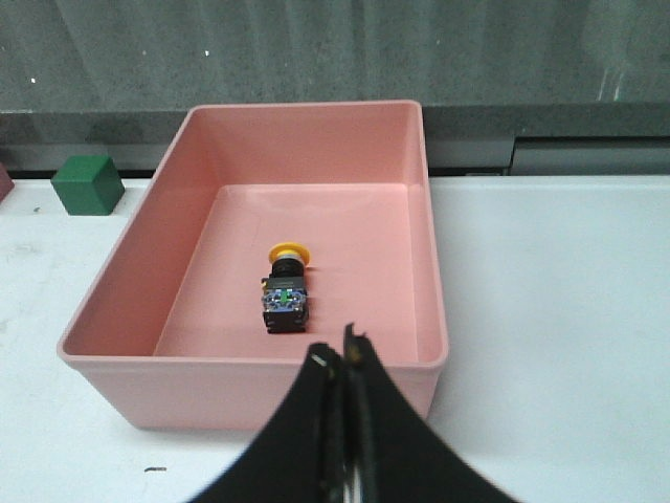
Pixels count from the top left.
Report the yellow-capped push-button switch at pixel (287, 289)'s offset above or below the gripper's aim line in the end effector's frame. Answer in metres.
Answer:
In the gripper's frame, the vertical correction needed to align with the yellow-capped push-button switch at pixel (287, 289) is 0.122 metres down.
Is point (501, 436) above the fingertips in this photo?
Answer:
No.
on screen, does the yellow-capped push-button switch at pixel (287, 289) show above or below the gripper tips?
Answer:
The yellow-capped push-button switch at pixel (287, 289) appears above the gripper tips in the image.
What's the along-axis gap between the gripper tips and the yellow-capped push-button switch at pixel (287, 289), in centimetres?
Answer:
I'd say 29.5 centimetres.
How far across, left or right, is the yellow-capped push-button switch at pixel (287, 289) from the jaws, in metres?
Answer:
Roughly 0.043 metres left for the yellow-capped push-button switch at pixel (287, 289).
